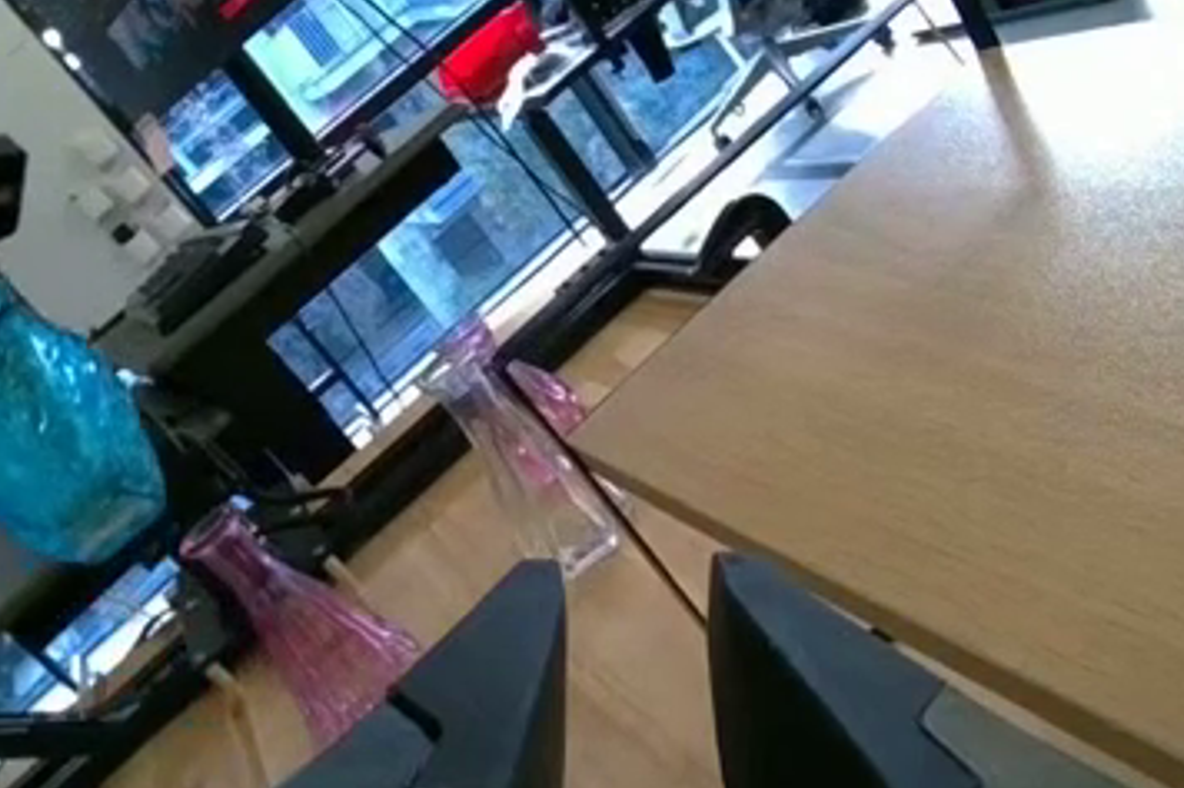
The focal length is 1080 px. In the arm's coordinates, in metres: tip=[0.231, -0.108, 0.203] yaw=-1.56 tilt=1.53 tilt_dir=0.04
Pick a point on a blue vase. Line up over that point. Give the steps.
Blue vase: at (21, 403)
Going straight down, the gripper lands: below the image
Error right in the image ~ -0.239 m
Error up in the image ~ 0.304 m
Image right, in the arm's axes = (cos(yaw), sin(yaw)) = (cos(-1.56), sin(-1.56)) = (0.011, -1.000)
Image up, in the arm's axes = (-sin(yaw), cos(yaw)) = (1.000, 0.011)
Move = error right * image right + error up * image up = -0.239 * (0.011, -1.000) + 0.304 * (1.000, 0.011) = (0.301, 0.242) m
Goal = tip + move = (0.231, -0.108) + (0.301, 0.242) = (0.532, 0.134) m
Distance to move = sqrt(0.301**2 + 0.242**2) = 0.386 m
Already lined up (within 0.02 m)? 0.386 >= 0.02, so no
